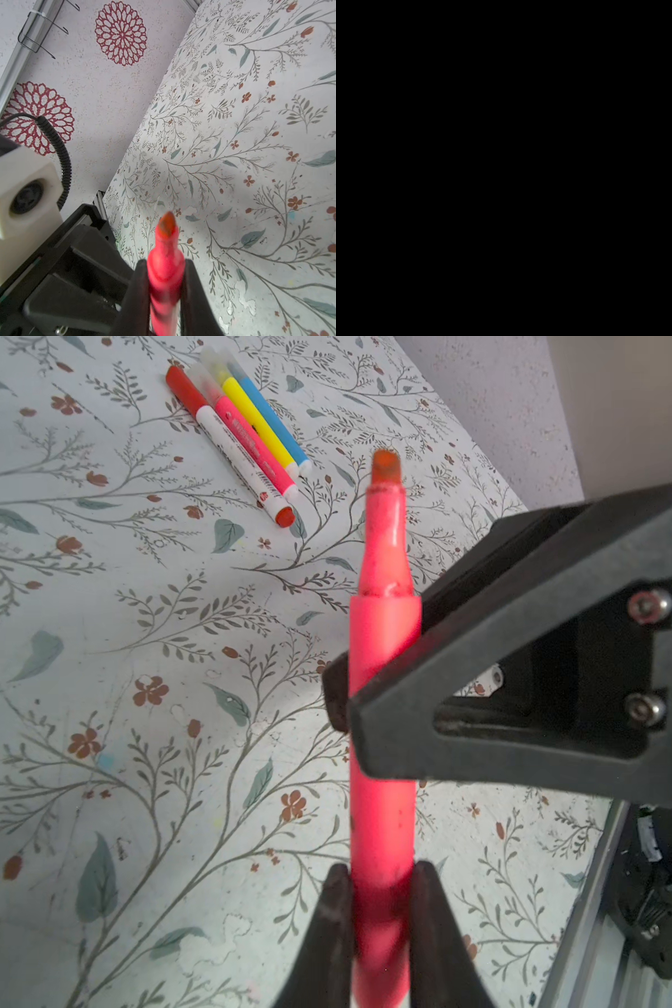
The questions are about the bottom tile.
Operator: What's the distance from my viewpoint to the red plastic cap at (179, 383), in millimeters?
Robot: 313
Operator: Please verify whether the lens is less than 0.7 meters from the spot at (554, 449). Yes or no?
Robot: Yes.
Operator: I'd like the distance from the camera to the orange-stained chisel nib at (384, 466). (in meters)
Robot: 0.086
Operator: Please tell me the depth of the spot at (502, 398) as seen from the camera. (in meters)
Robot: 0.536
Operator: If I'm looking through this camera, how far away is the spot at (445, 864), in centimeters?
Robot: 23.8
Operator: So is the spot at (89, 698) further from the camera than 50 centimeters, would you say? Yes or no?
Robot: No.
